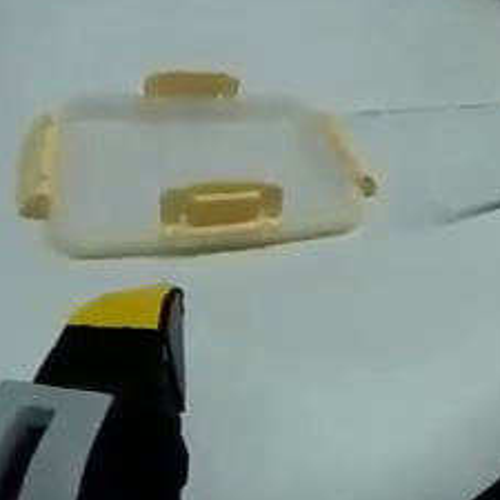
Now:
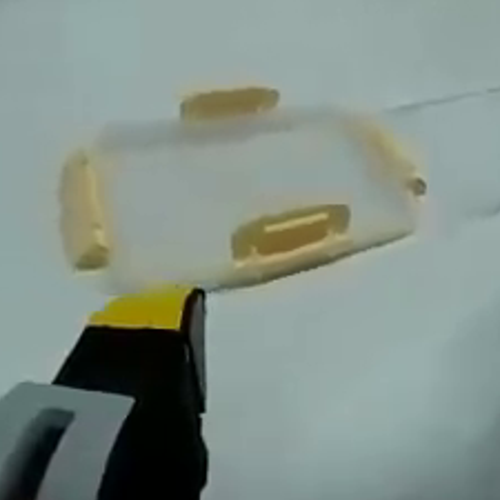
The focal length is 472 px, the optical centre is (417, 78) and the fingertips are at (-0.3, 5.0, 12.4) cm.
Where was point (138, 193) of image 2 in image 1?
[89, 156]
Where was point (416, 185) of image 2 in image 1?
[365, 183]
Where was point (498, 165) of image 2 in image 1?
[461, 176]
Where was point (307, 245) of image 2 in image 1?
[239, 223]
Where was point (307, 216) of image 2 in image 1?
[239, 192]
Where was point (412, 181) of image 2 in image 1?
[360, 178]
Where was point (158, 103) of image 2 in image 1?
[127, 80]
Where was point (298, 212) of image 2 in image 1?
[230, 186]
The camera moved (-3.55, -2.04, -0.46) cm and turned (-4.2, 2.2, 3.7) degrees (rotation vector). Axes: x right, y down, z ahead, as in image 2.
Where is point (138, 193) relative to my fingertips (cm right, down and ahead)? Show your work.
Same point in image 1: (89, 156)
Lens distortion: too large to triangulate
Estimated depth ≈ 21.0 cm
Right of the camera ≈ -14.6 cm
Down from the camera ≈ 6.0 cm
From the fingertips = (right, down, depth) − fingertips = (-14.6, 6.0, 21.0) − (-0.3, 5.0, 12.4) = (-14.3, 1.0, 8.6) cm
If I closed now, would that point be between the fingertips? no
